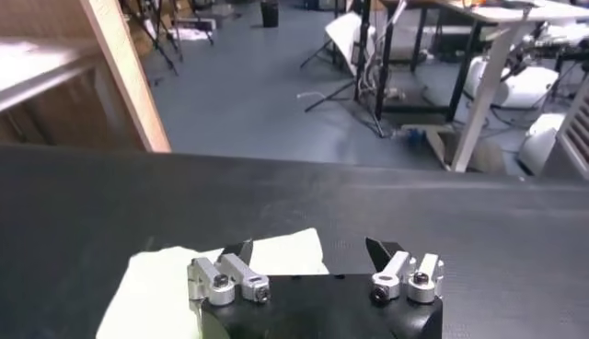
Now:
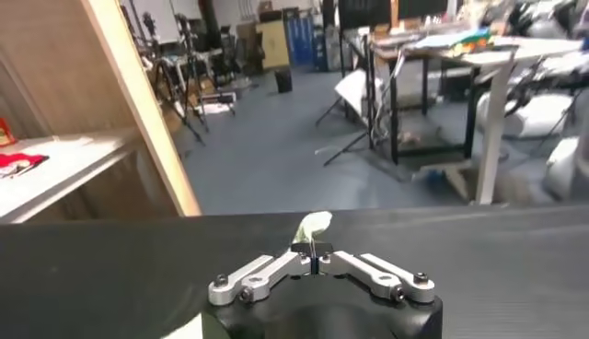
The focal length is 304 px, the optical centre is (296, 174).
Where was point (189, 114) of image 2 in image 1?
[161, 37]
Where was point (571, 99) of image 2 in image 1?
[557, 74]
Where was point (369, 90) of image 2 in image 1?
[362, 36]
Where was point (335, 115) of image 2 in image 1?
[322, 59]
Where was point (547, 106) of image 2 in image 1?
[534, 78]
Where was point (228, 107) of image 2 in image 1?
[206, 35]
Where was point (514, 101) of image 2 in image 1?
[509, 68]
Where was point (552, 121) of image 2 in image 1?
[537, 93]
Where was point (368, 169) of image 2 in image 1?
[349, 121]
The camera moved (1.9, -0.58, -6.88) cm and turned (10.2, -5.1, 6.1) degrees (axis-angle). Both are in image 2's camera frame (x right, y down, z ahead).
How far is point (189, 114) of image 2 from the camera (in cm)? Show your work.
Match in image 1: (161, 37)
Lens distortion: small
With the camera's turn undone = (161, 37) rotated by (-10.2, 5.1, -6.1) degrees = (189, 113)
Shift in y = 113 - 114 = -1 px, too small to triangulate
Depth ~ 436.6 cm
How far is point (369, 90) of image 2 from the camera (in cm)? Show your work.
Match in image 1: (362, 36)
Lens distortion: small
With the camera's turn undone = (362, 36) rotated by (-10.2, 5.1, -6.1) degrees = (374, 88)
Shift in x = 374 - 369 = 5 px, too small to triangulate
Depth ~ 201.6 cm
